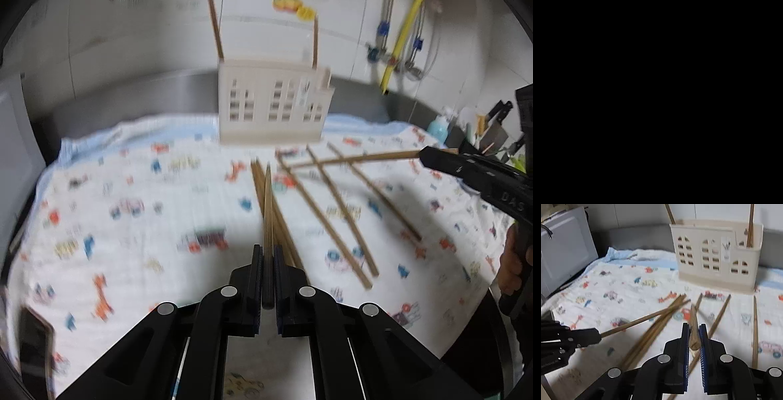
Q1. I want to know how far the cream holder seen at (716, 257) is from the camera.
[a] 29.8 cm [b] 14.9 cm [c] 7.4 cm [d] 3.7 cm
A1. a

Q2. Looking at this photo, what's the depth of pixel (583, 345)?
[a] 32.7 cm [b] 11.9 cm [c] 7.1 cm [d] 19.7 cm
A2. d

Q3. Is pixel (580, 214) nearer the camera than pixel (739, 275), or is it the reverse?
[a] pixel (580, 214) [b] pixel (739, 275)
A3. b

Q4. What's the camera depth reading for pixel (627, 208)?
[a] 94.0 cm [b] 50.1 cm
A4. b

